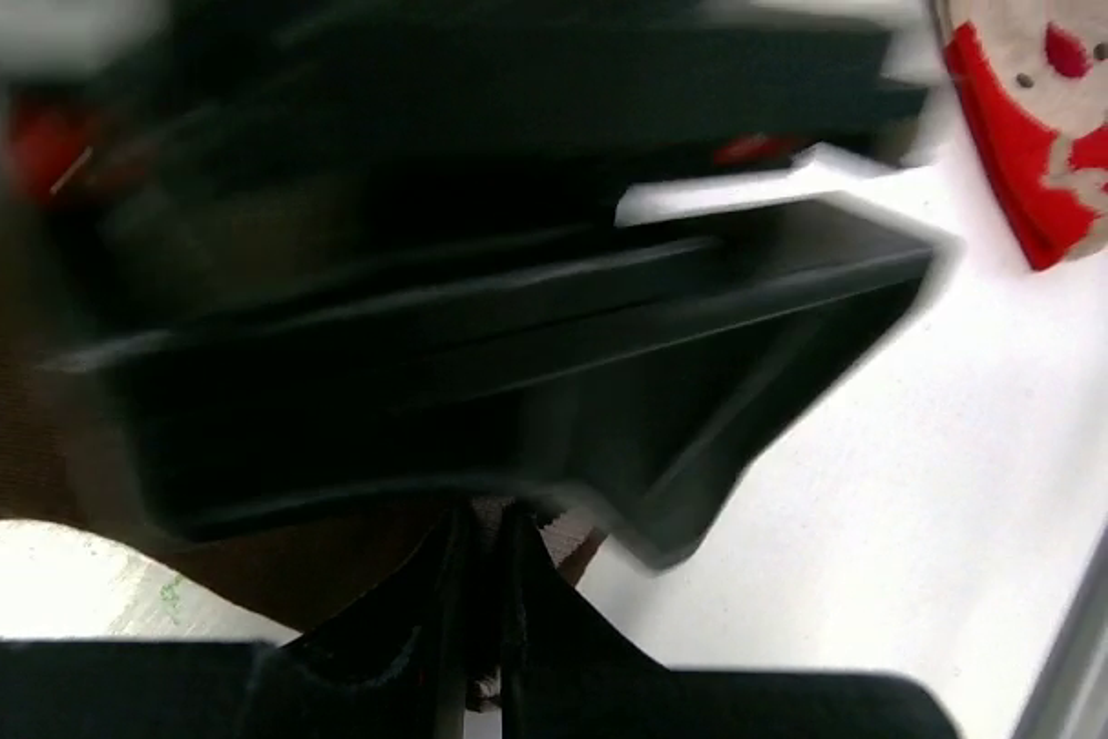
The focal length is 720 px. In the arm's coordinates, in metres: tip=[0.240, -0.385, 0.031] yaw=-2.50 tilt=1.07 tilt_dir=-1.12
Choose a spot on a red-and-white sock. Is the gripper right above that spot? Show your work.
Red-and-white sock: at (1035, 148)
Where the gripper would land: (492, 527)
Gap right in the image ≈ 0.181 m
Gap up in the image ≈ 0.125 m
Image right, in the arm's axes = (cos(yaw), sin(yaw)) = (cos(-2.50), sin(-2.50)) = (-0.801, -0.598)
Image up, in the arm's axes = (-sin(yaw), cos(yaw)) = (0.598, -0.801)
Move = gap right × image right + gap up × image up = 0.181 × (-0.801, -0.598) + 0.125 × (0.598, -0.801) = (-0.070, -0.208) m
Goal = tip + move = (0.240, -0.385) + (-0.070, -0.208) = (0.170, -0.593) m
Length of the move = √((-0.070)² + (-0.208)²) = 0.219 m
Lined up (within 0.02 m)? 0.219 ≥ 0.02, so no
